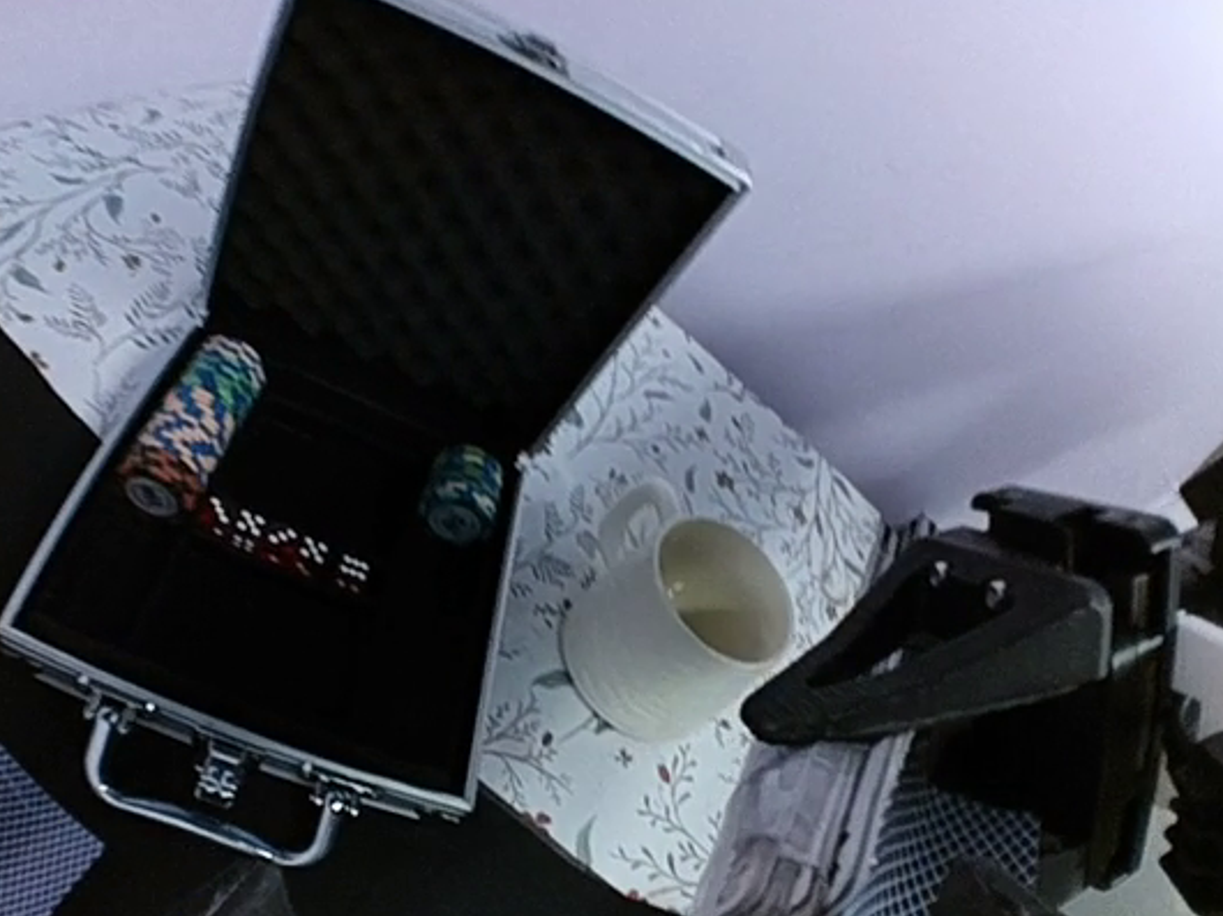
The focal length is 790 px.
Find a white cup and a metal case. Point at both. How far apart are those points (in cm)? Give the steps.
White cup: at (679, 628), depth ≈ 35.2 cm
Metal case: at (305, 241), depth ≈ 34.8 cm
Offset across the image ≈ 25.7 cm
Depth offset = 35.2 - 34.8 = 0.4 cm
Total distance = √(offset across the image² + depth offset²) = √(25.7² + 0.4²) = 25.7 cm
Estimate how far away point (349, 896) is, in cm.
28.0
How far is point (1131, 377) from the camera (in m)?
0.59
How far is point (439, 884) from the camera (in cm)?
30.4
